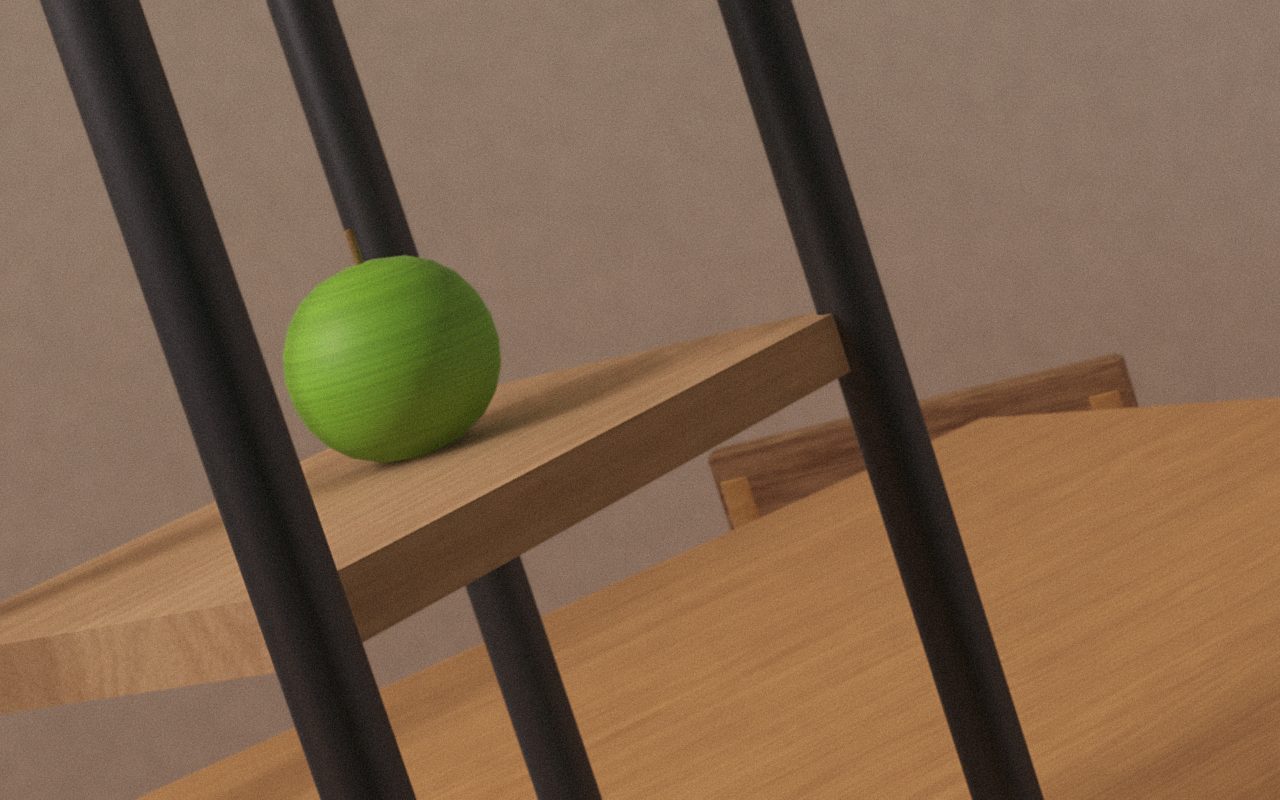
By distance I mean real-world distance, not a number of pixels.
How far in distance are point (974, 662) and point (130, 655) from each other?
0.875 feet

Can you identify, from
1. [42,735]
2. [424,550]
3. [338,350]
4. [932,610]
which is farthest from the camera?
[42,735]

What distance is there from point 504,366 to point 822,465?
1501 millimetres

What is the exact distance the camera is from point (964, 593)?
2.719 feet

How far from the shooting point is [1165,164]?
4436 millimetres

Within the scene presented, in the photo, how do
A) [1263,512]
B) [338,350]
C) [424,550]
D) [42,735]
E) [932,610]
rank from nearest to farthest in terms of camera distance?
1. [424,550]
2. [338,350]
3. [932,610]
4. [1263,512]
5. [42,735]

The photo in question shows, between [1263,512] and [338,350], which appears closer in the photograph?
[338,350]

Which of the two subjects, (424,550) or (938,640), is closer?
(424,550)

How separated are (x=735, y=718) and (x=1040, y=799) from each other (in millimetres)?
529

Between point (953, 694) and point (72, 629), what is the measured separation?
271 millimetres

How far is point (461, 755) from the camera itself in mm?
1469

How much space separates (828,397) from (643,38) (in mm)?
605

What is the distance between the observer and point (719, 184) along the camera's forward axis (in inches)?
165.85

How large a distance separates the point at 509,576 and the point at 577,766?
68mm

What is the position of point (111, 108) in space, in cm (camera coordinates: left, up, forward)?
(11.4, 6.3, 61.4)

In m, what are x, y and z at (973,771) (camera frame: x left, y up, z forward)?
(-0.098, -0.109, 0.837)

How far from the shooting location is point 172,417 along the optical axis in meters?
3.977

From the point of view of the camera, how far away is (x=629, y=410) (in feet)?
2.478

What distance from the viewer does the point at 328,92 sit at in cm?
90.8

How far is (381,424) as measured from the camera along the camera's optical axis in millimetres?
777

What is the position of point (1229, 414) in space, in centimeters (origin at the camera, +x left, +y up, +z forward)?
(-35.0, -0.9, 168.5)

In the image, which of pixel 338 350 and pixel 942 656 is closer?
pixel 338 350

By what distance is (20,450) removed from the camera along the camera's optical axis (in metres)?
3.915
